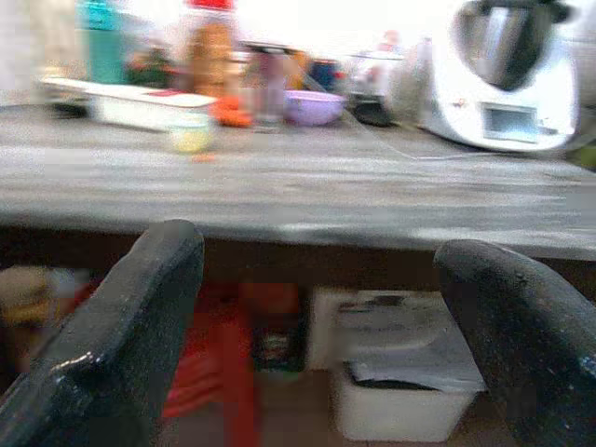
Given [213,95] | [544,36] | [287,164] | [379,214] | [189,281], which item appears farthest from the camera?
[213,95]

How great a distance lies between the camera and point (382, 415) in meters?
0.89

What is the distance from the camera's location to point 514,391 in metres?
0.07

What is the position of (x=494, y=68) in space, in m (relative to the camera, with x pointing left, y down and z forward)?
(-0.395, -0.314, 0.777)

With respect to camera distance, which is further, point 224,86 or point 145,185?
point 224,86

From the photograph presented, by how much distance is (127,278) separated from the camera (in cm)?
7.0

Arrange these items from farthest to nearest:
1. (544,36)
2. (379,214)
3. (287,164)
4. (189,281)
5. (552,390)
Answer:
(544,36) > (287,164) > (379,214) > (189,281) > (552,390)

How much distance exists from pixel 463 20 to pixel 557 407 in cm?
94.0

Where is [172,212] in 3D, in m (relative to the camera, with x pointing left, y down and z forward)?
(0.128, -0.009, 0.377)

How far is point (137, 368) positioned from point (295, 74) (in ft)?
2.95

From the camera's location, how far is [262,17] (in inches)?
35.74

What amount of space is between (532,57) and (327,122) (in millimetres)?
414

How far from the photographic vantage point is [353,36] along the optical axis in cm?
93.8

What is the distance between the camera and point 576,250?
0.40m

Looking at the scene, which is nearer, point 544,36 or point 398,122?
point 544,36

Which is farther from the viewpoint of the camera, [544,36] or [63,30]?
[63,30]

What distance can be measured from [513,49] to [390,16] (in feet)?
1.03

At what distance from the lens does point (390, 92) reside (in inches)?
36.23

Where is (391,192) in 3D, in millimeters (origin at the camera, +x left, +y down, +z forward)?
(-116, -38, 491)

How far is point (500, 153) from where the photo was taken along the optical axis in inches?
30.37

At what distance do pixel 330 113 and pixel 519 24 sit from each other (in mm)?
396

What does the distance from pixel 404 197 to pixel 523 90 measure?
20.12 inches

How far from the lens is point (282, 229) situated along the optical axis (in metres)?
0.38
